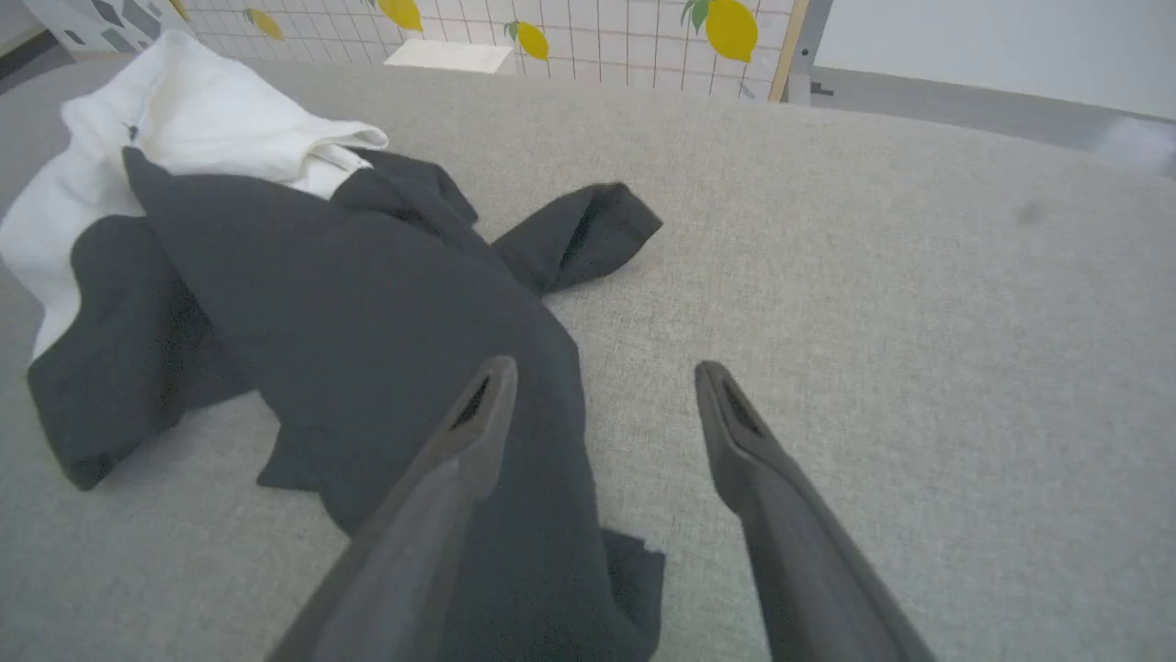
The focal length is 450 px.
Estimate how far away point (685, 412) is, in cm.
17.3
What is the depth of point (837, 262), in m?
0.21
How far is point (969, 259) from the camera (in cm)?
21.3
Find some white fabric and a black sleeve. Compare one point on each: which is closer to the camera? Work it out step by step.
White fabric: pixel (214, 120), depth ≈ 23.0 cm
Black sleeve: pixel (573, 242), depth ≈ 19.4 cm
Compare the depths: 19.4 < 23.0
Closer to the camera: black sleeve
